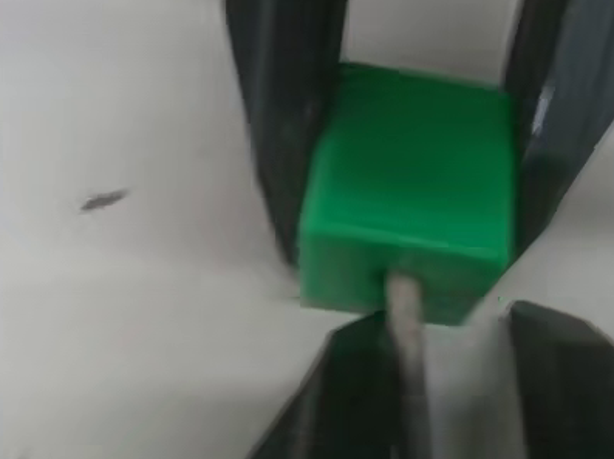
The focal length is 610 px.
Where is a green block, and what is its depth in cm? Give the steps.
Location: (410, 190)
Opposite edges: (309, 181), (513, 209)
Size in pixels = sqrt((513 - 309)^2 + (209 - 181)^2) = 206 px
Real size: about 2.8 cm
Depth = focal length * real size / size in pixels = 610 * 2.8 / 206 = 8.3 cm
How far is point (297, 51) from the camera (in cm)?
8.1
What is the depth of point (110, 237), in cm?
10.4
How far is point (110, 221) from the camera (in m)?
0.105
